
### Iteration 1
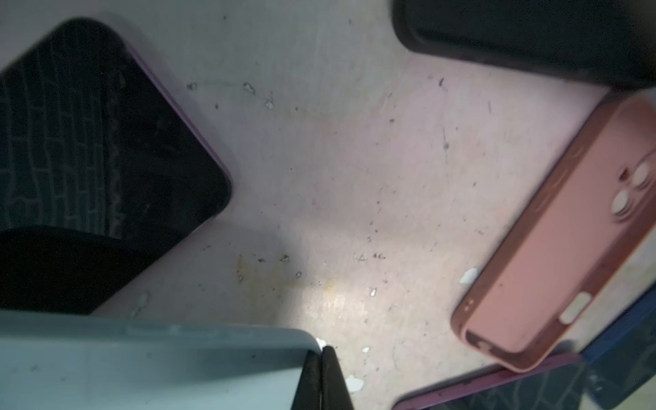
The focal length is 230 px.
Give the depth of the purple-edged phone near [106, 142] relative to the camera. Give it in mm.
81 mm
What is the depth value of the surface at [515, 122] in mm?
115 mm
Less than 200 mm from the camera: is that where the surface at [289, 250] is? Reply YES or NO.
YES
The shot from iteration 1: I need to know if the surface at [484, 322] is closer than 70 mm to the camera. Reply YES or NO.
NO
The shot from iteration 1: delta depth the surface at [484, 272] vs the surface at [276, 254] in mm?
25 mm

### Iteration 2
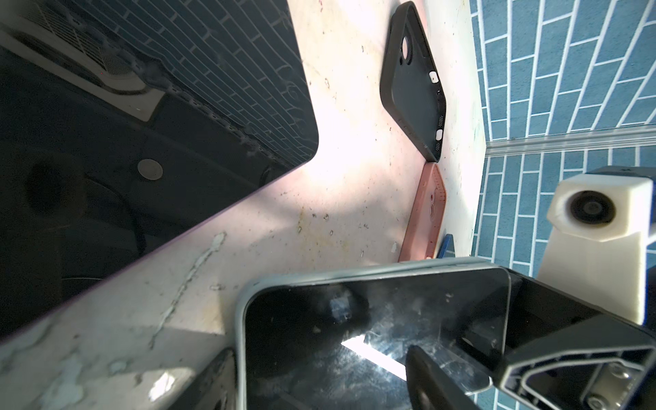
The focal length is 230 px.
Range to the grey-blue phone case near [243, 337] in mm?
88 mm

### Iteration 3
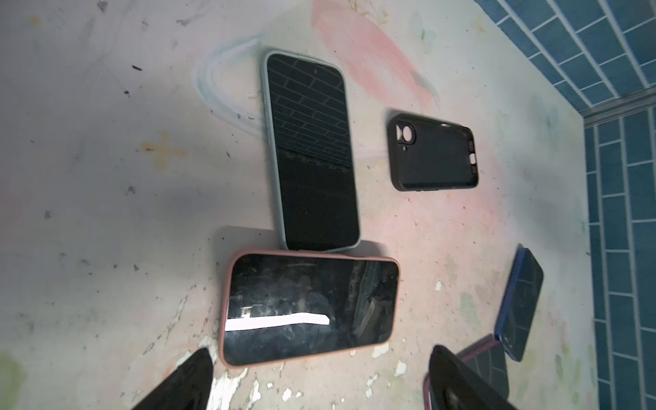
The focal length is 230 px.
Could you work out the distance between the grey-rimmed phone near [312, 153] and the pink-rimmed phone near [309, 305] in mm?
111 mm
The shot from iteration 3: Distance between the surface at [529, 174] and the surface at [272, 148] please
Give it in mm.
461 mm
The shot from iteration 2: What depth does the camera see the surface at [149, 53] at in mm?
64 mm
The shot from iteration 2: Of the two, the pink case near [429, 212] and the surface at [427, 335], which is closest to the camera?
the surface at [427, 335]
